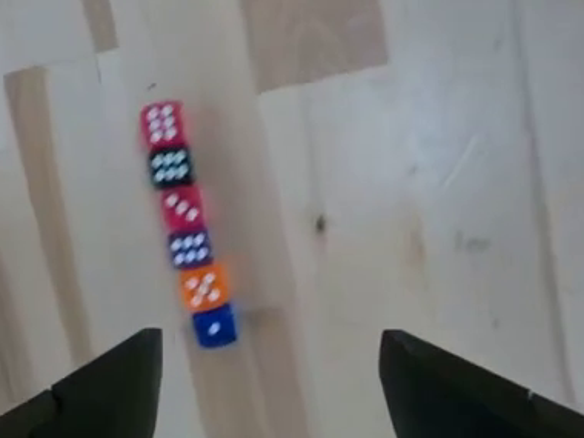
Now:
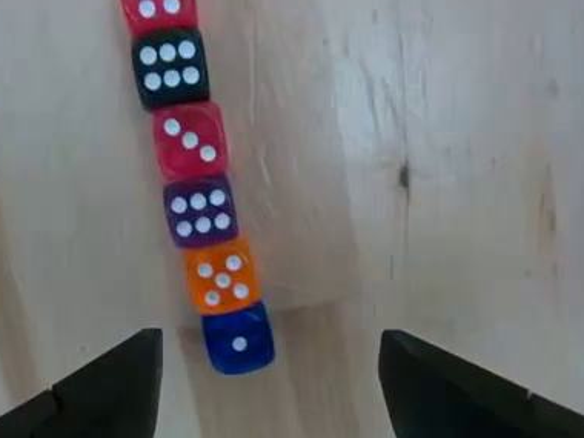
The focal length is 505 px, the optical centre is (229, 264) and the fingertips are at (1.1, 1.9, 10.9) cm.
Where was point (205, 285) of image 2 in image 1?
[192, 292]
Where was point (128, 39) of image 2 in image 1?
[147, 148]
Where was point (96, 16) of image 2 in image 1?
[128, 136]
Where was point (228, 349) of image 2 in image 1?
[208, 331]
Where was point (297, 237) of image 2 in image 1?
[253, 263]
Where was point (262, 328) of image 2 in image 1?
[228, 318]
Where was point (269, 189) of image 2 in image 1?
[234, 233]
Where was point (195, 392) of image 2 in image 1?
[190, 360]
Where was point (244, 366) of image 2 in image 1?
[219, 341]
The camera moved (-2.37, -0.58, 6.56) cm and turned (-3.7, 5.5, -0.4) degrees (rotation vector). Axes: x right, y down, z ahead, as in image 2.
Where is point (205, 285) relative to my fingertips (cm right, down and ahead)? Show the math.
Same point in image 1: (192, 292)
Lens distortion: small
Corrected for the turn = (192, 292) rotated by (3.7, -5.5, 0.4) degrees = (143, 259)
Shift in x = 143 − 205 = -62 px
Pixels from centre = 143 − 229 = -86 px
Depth = (focal length × move right − pixels from centre × move ahead) ÷ shift = (505 × (-2.37) − (-86) × 6.56) ÷ (-62) = (-1196.85 − (-564.16)) ÷ (-62) = -632.69 ÷ (-62) = 10.2 cm
Right of the camera = (x − centre x) × depth ÷ focal length = (205 − 229) × 10.2 ÷ 505 = -0.5 cm
Down from the camera = (y − centre y) × depth ÷ focal length = (285 − 264) × 10.2 ÷ 505 = 0.4 cm
From the fingertips = (right, down, depth) − fingertips = (-0.5, 0.4, 10.2) − (1.1, 1.9, 10.9) = (-1.6, -1.5, -0.7) cm
If I closed now, would that point be between the fingertips? maybe
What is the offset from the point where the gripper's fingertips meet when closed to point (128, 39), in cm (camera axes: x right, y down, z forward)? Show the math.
Same point in image 1: (147, 148)
Lens distortion: small
Corrected for the turn = (147, 148) rotated by (3.7, -5.5, 0.4) degrees = (95, 110)
Shift in y = 110 − 39 = 71 px
Pixels from centre = 110 − 264 = -154 px
Depth = (focal length × move down − pixels from centre × move ahead) ÷ shift = (505 × (-0.58) − (-154) × 6.56) ÷ 71 = (-292.9 − (-1010.24)) ÷ 71 = 717.34 ÷ 71 = 10.1 cm
Right of the camera = (x − centre x) × depth ÷ focal length = (128 − 229) × 10.1 ÷ 505 = -2.0 cm
Down from the camera = (y − centre y) × depth ÷ focal length = (39 − 264) × 10.1 ÷ 505 = -4.5 cm
From the fingertips = (right, down, depth) − fingertips = (-2.0, -4.5, 10.1) − (1.1, 1.9, 10.9) = (-3.1, -6.4, -0.8) cm
If I closed now, would that point be between the fingertips? no
